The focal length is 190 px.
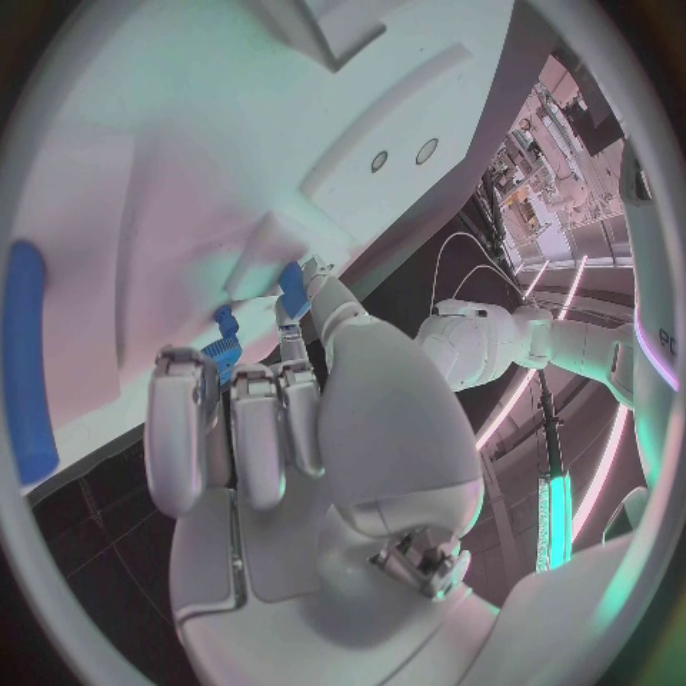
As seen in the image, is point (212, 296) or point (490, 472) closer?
point (212, 296)

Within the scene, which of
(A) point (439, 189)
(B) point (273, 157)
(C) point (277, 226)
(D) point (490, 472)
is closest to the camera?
(B) point (273, 157)

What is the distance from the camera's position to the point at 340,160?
7.7 centimetres

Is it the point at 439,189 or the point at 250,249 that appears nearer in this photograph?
the point at 250,249

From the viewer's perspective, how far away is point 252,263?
0.100m

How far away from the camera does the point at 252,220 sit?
0.081 m

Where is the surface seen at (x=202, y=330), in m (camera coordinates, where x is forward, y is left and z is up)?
(0.121, 0.099, 0.007)

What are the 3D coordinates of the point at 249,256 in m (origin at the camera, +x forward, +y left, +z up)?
(0.097, 0.049, 0.039)

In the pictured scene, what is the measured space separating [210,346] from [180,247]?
102mm

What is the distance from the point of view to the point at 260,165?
6.0 cm

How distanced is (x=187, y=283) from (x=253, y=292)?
0.048 metres

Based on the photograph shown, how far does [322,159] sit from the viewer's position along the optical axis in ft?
0.253

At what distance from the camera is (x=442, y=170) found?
15.8 centimetres

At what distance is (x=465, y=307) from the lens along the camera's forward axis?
0.711 feet

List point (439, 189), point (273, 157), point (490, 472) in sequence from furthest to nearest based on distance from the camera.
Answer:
point (490, 472), point (439, 189), point (273, 157)

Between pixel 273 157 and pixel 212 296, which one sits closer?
pixel 273 157

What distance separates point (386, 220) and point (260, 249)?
14.5 centimetres

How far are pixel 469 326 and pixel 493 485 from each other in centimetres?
274.3

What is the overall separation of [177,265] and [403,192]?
0.572ft

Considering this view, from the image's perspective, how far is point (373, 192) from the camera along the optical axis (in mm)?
119

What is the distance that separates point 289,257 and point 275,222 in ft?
0.110

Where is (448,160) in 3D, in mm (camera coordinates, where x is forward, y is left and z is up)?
(143, -112, 149)

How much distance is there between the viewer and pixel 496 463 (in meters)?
2.040
